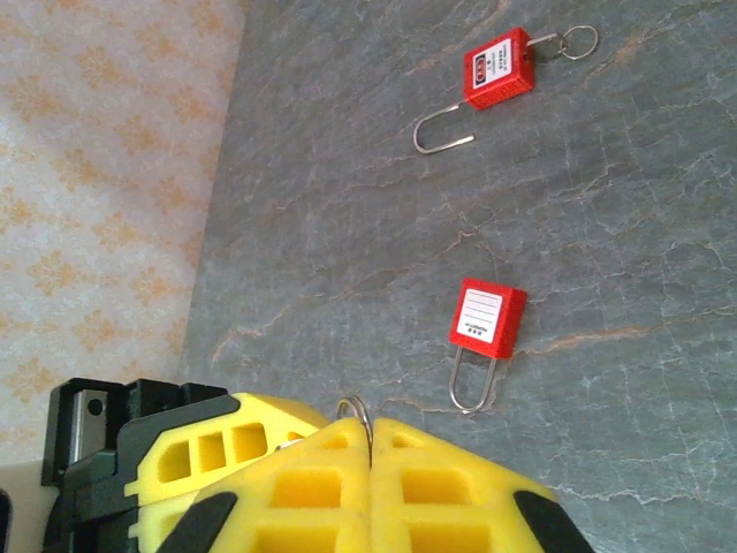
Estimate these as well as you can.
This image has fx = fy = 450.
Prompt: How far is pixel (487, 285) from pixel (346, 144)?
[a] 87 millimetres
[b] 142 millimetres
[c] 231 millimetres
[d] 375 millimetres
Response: c

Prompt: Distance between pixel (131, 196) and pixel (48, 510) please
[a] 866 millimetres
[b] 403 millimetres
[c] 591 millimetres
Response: c

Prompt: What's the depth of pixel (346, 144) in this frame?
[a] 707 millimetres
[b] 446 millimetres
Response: b

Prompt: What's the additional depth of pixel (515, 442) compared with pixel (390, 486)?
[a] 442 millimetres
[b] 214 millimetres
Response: b

